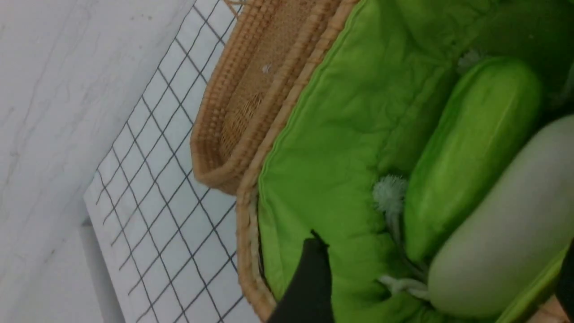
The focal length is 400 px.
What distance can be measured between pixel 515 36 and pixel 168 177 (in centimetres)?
38.9

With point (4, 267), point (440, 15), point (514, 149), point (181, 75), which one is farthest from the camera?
point (4, 267)

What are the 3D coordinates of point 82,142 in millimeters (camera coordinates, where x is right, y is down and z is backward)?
(-313, -36, -617)

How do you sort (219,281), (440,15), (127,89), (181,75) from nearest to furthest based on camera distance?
(440,15) → (219,281) → (181,75) → (127,89)

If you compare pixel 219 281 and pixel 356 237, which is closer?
pixel 356 237

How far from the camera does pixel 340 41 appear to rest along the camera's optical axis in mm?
234

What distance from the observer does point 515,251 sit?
0.187 m

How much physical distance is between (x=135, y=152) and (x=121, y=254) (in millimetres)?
138

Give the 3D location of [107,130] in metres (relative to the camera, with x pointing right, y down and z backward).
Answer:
(-0.277, -0.055, -0.619)

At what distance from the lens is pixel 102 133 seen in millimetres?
619

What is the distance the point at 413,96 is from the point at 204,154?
0.677 ft

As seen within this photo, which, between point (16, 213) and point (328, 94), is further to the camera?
point (16, 213)

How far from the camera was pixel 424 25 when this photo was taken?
0.831ft

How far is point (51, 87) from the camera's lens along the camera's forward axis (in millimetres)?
544

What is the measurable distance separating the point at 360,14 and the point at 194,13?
13.24 inches

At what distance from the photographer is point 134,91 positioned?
1.950ft

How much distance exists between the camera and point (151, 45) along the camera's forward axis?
563 mm

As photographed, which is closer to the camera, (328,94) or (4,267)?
(328,94)

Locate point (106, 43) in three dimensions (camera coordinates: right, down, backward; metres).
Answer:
(-0.244, -0.164, -0.542)

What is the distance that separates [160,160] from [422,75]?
1.149 feet

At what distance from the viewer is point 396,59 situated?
0.260m

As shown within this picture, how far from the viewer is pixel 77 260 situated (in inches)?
24.62

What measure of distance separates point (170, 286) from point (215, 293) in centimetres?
7.8
